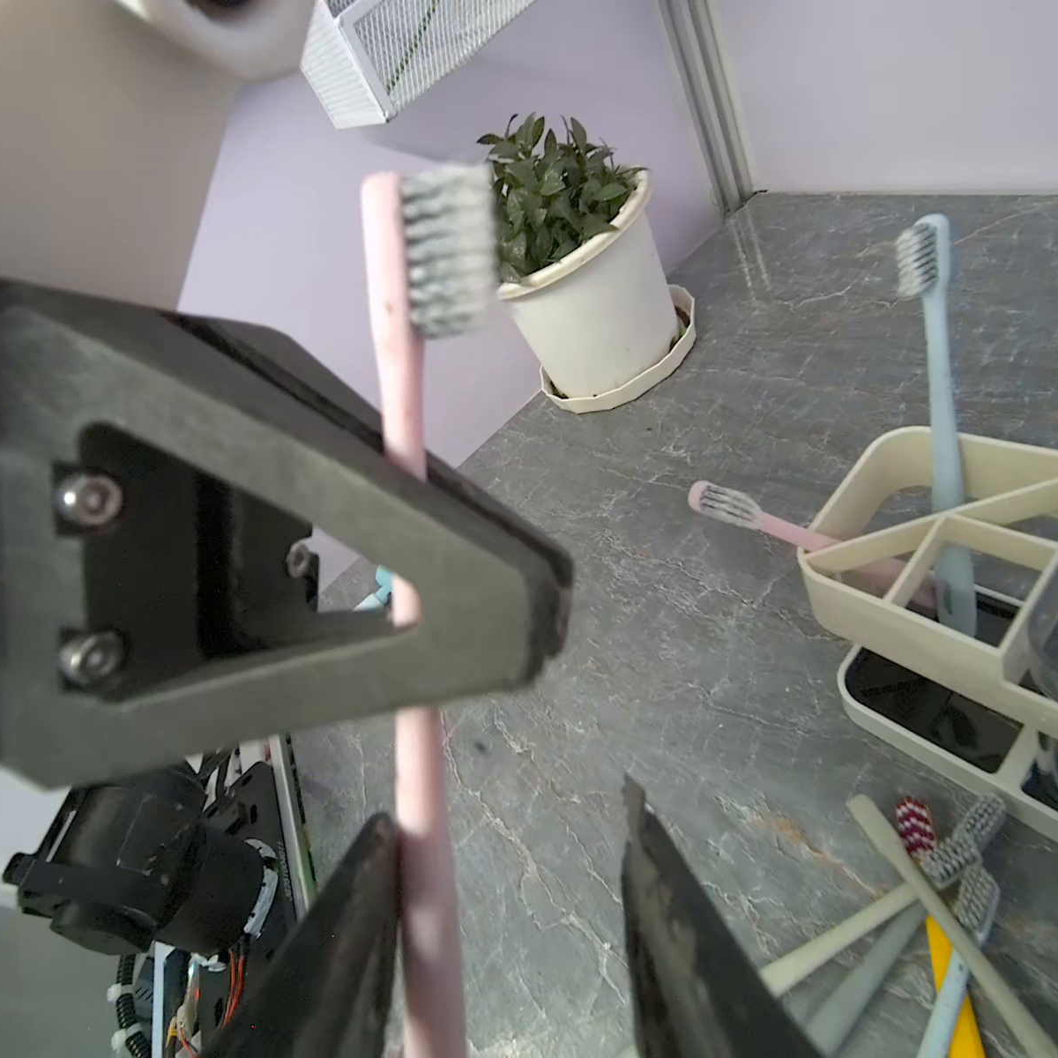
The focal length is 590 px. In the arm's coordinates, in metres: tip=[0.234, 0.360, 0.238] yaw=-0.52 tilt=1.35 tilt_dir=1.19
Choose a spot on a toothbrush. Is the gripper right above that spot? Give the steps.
Toothbrush: at (922, 244)
Going straight down, the gripper lands at: (510, 852)
Offset right in the image ≈ 0.131 m
Offset up in the image ≈ 0.161 m
Image right, in the arm's axes = (cos(yaw), sin(yaw)) = (cos(-0.52), sin(-0.52)) = (0.868, -0.497)
Image up, in the arm's axes = (-sin(yaw), cos(yaw)) = (0.497, 0.868)
Move = offset right × image right + offset up × image up = 0.131 × (0.868, -0.497) + 0.161 × (0.497, 0.868) = (0.194, 0.075) m
Target = tip + move = (0.234, 0.360) + (0.194, 0.075) = (0.428, 0.435) m
Length of the move = √(0.194² + 0.075²) = 0.208 m
Lined up (within 0.02 m)? 0.208 ≥ 0.02, so no
